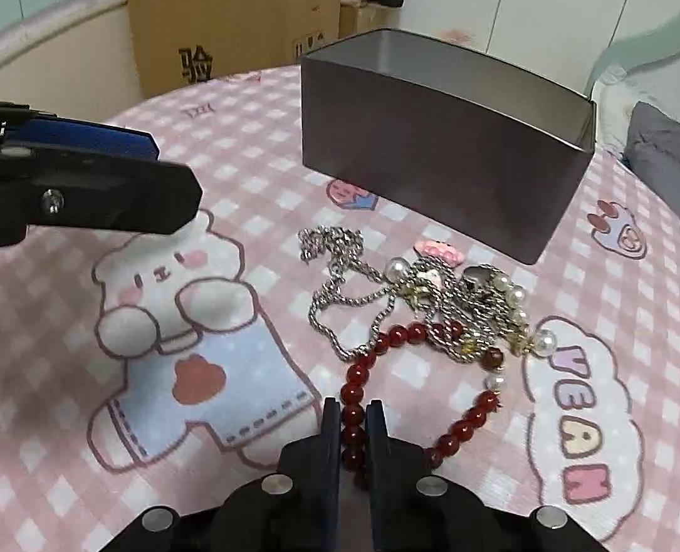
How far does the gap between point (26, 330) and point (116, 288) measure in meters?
0.052

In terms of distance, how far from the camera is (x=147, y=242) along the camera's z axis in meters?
0.173

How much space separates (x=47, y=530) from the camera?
8.4cm

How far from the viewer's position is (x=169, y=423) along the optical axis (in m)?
0.117

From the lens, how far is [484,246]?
18.1 centimetres

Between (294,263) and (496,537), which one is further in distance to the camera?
(294,263)

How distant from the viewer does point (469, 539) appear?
0.182 feet

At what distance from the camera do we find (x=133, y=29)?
28.86 inches

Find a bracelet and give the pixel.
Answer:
(417,393)

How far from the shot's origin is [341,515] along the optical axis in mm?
101

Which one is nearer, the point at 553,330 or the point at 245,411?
the point at 245,411

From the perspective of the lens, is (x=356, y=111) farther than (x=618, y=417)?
Yes

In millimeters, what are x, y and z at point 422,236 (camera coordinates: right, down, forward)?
(39, -19, 182)

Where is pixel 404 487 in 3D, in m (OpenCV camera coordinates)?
(0.014, 0.047, 0.077)

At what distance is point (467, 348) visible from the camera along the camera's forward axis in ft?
0.460

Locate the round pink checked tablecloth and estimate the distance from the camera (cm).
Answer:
[38,409], 11.3 cm

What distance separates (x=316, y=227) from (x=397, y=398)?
0.089 m

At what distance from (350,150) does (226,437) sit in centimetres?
14.6

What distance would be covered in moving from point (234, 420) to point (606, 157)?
0.341 meters

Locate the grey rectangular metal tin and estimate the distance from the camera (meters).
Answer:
[445,152], 0.162 meters
